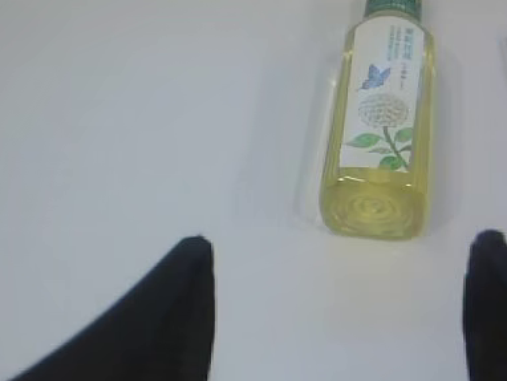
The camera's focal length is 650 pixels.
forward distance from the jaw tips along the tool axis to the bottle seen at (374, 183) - 20 centimetres
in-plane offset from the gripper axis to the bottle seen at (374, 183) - right 2 centimetres / down 9 centimetres
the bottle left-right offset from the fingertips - right 2 centimetres
